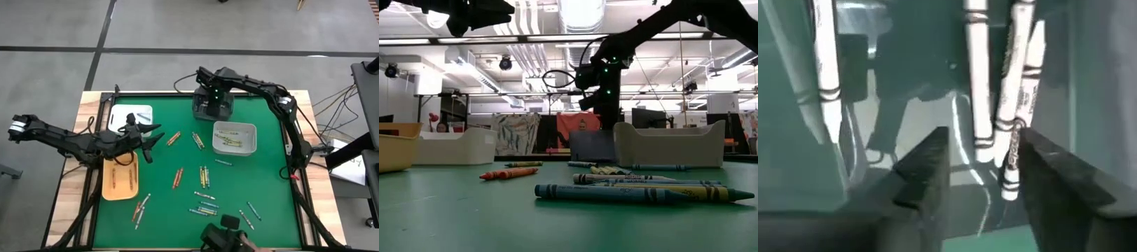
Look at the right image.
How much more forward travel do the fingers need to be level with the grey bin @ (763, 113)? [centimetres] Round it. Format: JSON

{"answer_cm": 4}

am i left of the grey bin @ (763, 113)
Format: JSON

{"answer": false}

